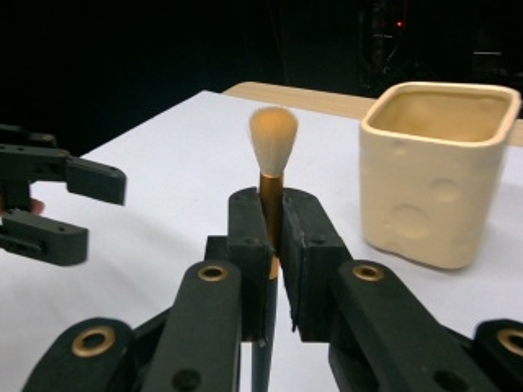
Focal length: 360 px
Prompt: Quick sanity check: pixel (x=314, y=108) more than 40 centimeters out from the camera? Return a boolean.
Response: true

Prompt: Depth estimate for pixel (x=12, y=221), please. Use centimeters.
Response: 15.9 centimeters

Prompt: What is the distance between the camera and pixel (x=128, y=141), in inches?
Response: 21.4 inches

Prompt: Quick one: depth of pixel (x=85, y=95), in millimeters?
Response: 1163 millimeters

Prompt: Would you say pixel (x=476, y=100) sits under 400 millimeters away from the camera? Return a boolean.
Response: true

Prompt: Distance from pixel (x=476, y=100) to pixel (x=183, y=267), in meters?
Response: 0.260 meters

